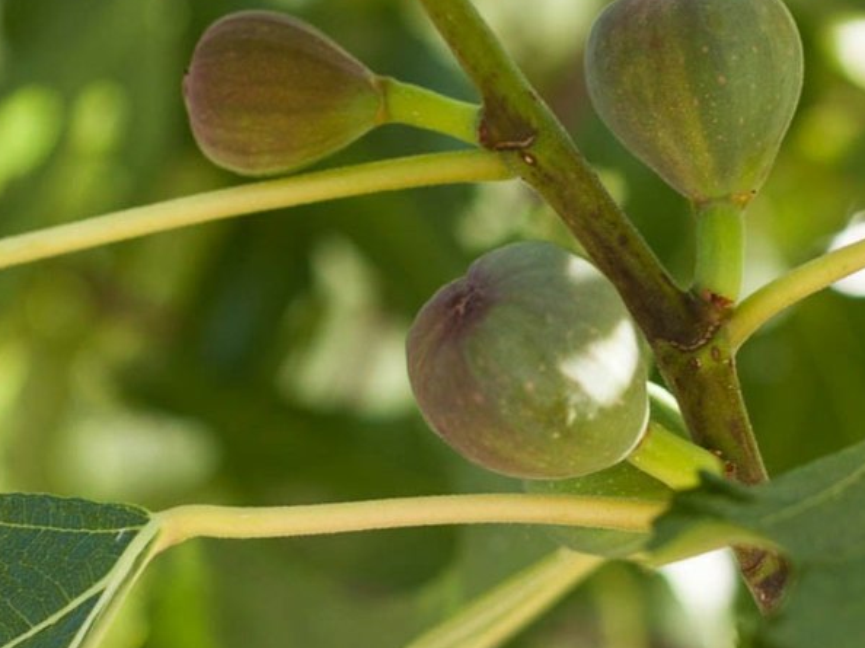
Q1. Guess how far the fig stem at pixel (409, 516) is from the lens.
A1. 16.9 inches

Q2. What depth would a depth sensor at the camera report for the green fig with purple blush at pixel (530, 364)?
A2. 15.5 inches

Q3. Work out how far the spot at (475, 376) is from the camera's viewpoint.
A3. 15.6 inches

Q4. What's the range from the camera to the spot at (656, 313)?
A4. 17.2 inches

